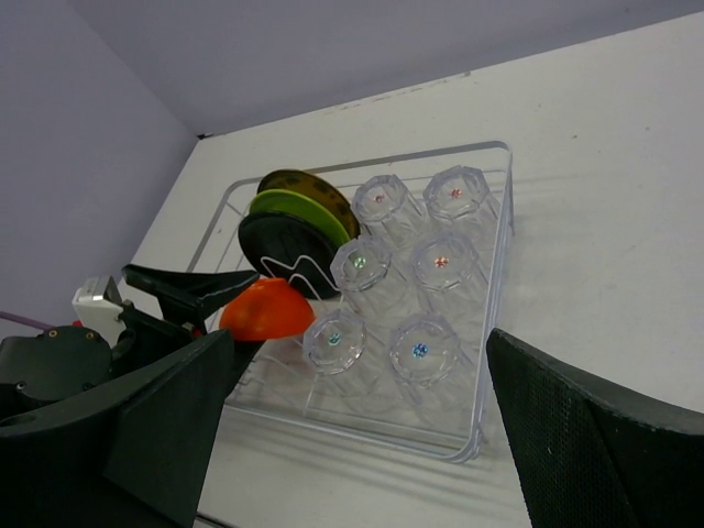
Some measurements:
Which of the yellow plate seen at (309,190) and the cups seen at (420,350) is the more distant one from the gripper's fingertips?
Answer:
the yellow plate
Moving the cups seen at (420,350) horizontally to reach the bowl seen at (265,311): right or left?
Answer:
left
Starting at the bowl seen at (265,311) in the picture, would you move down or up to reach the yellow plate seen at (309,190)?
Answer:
up
